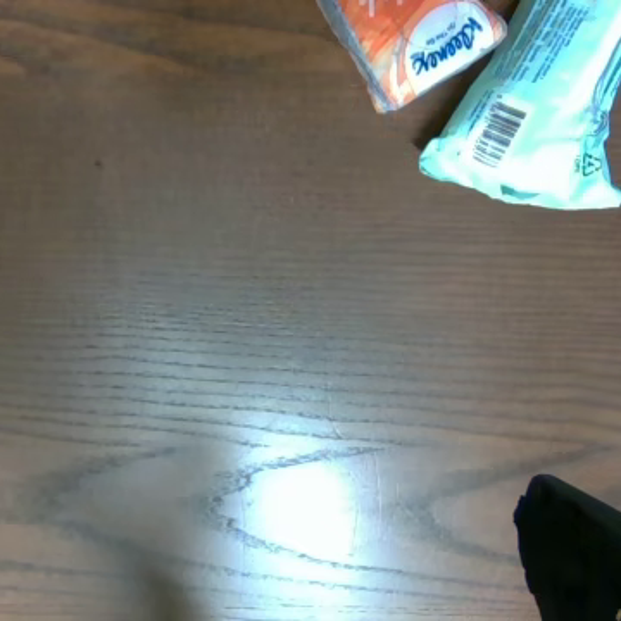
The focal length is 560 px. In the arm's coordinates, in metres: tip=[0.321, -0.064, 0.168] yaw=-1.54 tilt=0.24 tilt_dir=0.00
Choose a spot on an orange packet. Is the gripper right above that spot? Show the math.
Orange packet: at (413, 40)
Going straight down, the gripper lands at: (238, 301)
Gap right in the image ≈ 0.064 m
Gap up in the image ≈ 0.108 m
Image right, in the arm's axes = (cos(yaw), sin(yaw)) = (cos(-1.54), sin(-1.54)) = (0.031, -1.000)
Image up, in the arm's axes = (-sin(yaw), cos(yaw)) = (1.000, 0.031)
Move = gap right × image right + gap up × image up = 0.064 × (0.031, -1.000) + 0.108 × (1.000, 0.031) = (0.110, -0.061) m
Goal = tip + move = (0.321, -0.064) + (0.110, -0.061) = (0.431, -0.125) m
Length of the move = √(0.110² + (-0.061)²) = 0.126 m
Lined up (within 0.02 m)? 0.126 ≥ 0.02, so no
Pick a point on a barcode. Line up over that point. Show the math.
Barcode: at (504, 118)
Going straight down, the gripper lands at: (238, 301)
Gap right in the image ≈ 0.103 m
Gap up in the image ≈ 0.082 m
Image right, in the arm's axes = (cos(yaw), sin(yaw)) = (cos(-1.54), sin(-1.54)) = (0.031, -1.000)
Image up, in the arm's axes = (-sin(yaw), cos(yaw)) = (1.000, 0.031)
Move = gap right × image right + gap up × image up = 0.103 × (0.031, -1.000) + 0.082 × (1.000, 0.031) = (0.085, -0.100) m
Goal = tip + move = (0.321, -0.064) + (0.085, -0.100) = (0.406, -0.164) m
Length of the move = √(0.085² + (-0.100)²) = 0.131 m
Lined up before the move (within 0.02 m)? 0.131 ≥ 0.02, so no
